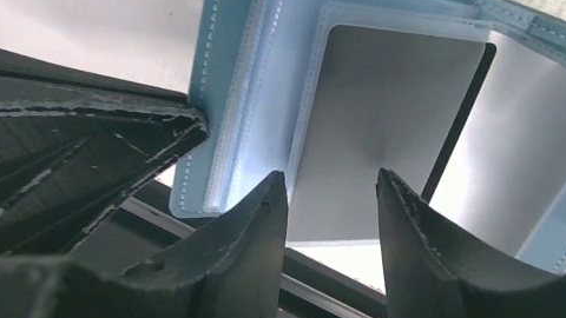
In this image, should the gripper shift left or right to narrow the gap between itself and the pale grey-white card @ (388, 113)?
Options: right | left
right

Moving 0.4 inches along the pointing direction, do the gripper's fingertips overshoot the pale grey-white card @ (388, 113)?
Options: No | Yes
No

Does the distance from the fingertips to the dark rail @ (311, 291), in a straight line, come to at most 8.7 inches?
Options: No | Yes
Yes

With respect to the image's vertical axis, is the dark rail @ (311, 291) displaced down or up from the pale grey-white card @ (388, 113)?
Options: up | down
down

